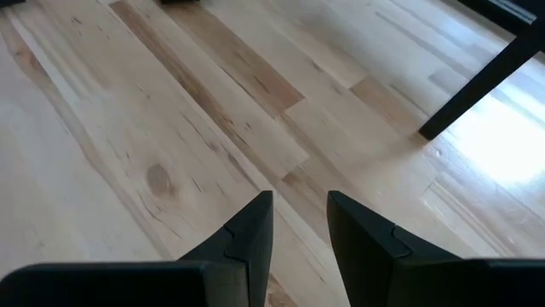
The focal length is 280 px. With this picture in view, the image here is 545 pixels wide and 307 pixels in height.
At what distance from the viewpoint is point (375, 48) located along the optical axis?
0.33 meters

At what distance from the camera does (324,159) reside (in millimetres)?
240

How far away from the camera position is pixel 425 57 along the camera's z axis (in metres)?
0.33

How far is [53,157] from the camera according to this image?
210mm

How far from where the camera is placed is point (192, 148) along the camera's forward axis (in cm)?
22.9

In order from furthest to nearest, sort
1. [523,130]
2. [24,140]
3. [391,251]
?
1. [523,130]
2. [24,140]
3. [391,251]

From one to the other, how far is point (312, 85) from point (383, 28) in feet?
0.48

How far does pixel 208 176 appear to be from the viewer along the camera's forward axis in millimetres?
219

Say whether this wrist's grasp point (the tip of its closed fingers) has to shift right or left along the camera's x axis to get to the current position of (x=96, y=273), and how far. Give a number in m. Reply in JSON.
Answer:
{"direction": "left", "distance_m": 0.033}

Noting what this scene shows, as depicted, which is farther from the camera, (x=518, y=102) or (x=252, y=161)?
(x=518, y=102)

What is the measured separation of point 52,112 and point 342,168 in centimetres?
25.0

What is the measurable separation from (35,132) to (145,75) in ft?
0.32

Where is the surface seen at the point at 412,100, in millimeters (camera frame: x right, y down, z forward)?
(143, -56, 290)

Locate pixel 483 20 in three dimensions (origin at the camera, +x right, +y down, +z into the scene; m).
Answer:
(0.290, -0.187, 0.385)

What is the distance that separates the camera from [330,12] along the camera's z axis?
1.146 feet

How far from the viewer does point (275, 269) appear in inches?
7.53

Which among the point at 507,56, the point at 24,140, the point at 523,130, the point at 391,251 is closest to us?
the point at 391,251

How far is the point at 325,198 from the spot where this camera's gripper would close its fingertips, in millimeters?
118

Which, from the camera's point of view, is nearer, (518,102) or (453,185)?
(453,185)

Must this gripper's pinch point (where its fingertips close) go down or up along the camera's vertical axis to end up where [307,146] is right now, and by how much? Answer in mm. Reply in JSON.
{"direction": "up", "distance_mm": 25}

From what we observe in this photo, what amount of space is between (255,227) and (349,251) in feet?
0.10

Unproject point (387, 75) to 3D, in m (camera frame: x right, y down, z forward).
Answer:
(0.122, -0.086, 0.304)

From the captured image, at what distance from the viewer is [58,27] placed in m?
0.28

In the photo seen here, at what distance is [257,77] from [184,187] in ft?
0.43

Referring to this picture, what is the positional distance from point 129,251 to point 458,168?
0.28m

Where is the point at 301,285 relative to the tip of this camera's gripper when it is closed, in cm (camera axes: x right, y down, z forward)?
(0.6, 7.2, 7.9)
